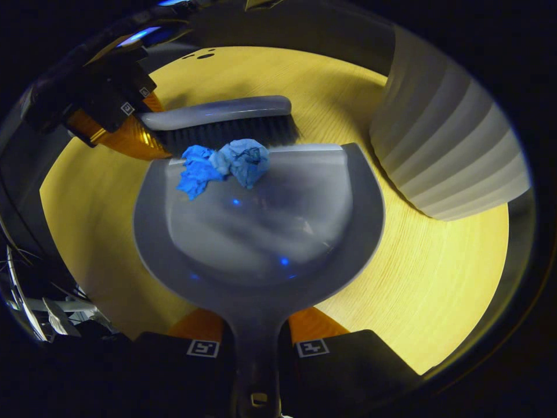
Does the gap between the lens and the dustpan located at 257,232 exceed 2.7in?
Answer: Yep.
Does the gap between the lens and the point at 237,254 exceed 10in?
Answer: Nope.
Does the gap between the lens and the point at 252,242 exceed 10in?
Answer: Nope.
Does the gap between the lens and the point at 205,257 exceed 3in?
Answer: Yep.
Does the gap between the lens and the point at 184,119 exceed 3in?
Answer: Yep.
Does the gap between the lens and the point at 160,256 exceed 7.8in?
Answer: Nope.
